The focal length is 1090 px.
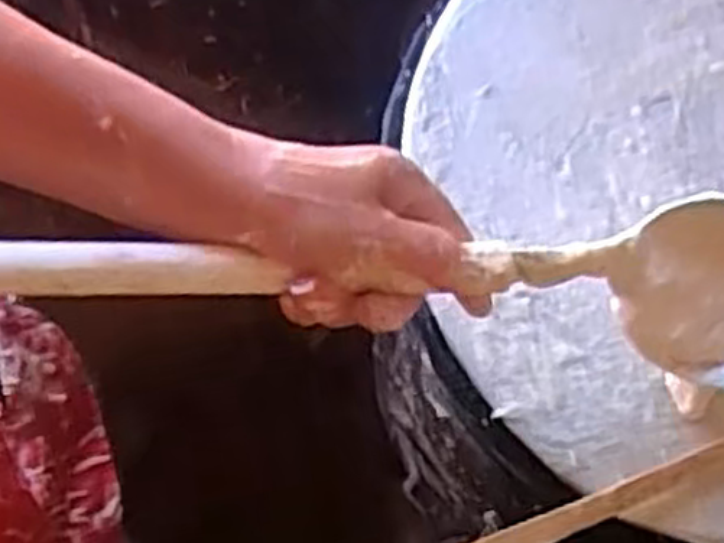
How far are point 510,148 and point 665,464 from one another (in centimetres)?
17.5

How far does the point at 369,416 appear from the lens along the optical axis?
4.204 feet

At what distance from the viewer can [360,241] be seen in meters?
0.411

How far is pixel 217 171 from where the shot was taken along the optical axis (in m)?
0.398

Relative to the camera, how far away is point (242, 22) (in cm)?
71.8

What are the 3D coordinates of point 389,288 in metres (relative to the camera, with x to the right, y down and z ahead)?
(0.011, 0.007, 0.441)

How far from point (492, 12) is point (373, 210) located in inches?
8.80

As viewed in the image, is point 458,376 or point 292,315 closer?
point 292,315

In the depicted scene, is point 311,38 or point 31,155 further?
point 311,38

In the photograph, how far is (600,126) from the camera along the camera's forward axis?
56.7 centimetres

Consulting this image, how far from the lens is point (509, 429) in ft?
1.751

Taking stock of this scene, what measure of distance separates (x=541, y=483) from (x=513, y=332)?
76 millimetres

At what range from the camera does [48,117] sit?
0.388 m

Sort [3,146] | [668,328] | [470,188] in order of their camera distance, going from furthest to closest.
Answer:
1. [470,188]
2. [668,328]
3. [3,146]

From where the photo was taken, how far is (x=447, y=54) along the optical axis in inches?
22.98

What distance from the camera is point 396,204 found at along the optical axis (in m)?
0.432

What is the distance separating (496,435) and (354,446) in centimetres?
74.7

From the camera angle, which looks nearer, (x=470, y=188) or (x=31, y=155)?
(x=31, y=155)

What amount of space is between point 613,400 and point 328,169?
20.3 centimetres

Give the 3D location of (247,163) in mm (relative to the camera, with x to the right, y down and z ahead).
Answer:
(-42, -39, 401)

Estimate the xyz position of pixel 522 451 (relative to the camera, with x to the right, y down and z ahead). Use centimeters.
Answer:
(7.9, 8.9, 53.9)

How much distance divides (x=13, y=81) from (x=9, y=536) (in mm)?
335

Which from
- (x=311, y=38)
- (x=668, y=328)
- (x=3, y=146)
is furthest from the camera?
(x=311, y=38)
